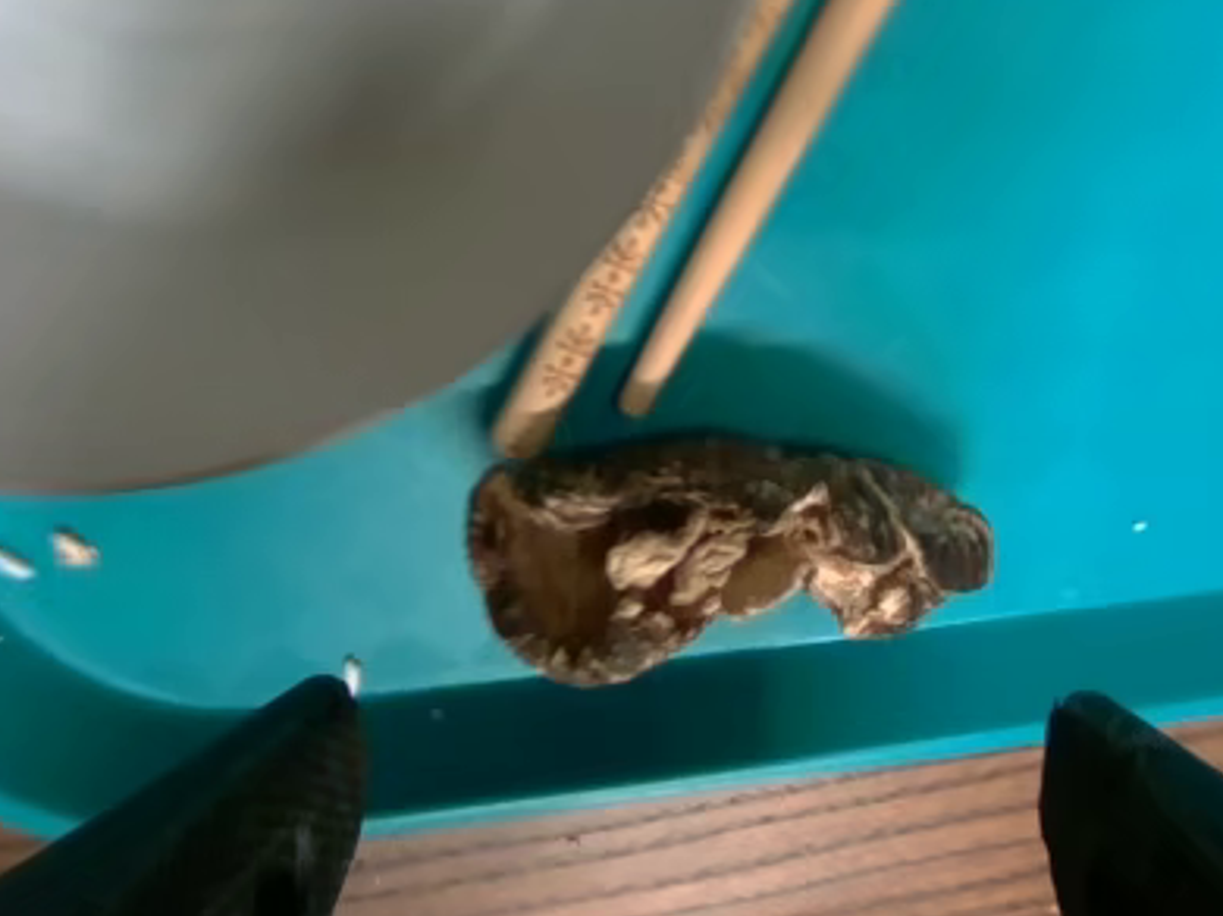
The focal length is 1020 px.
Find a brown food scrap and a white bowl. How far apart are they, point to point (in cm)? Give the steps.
Brown food scrap: at (638, 541), depth ≈ 12.7 cm
White bowl: at (208, 89), depth ≈ 11.8 cm
Difference in the image plane ≈ 7.3 cm
Depth difference = 12.7 − 11.8 = 0.9 cm
Distance = √(difference in the image plane² + depth difference²) = √(7.3² + 0.9²) = 7.4 cm
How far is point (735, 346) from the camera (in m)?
0.143
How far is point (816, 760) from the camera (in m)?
0.157
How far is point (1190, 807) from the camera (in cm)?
7.0
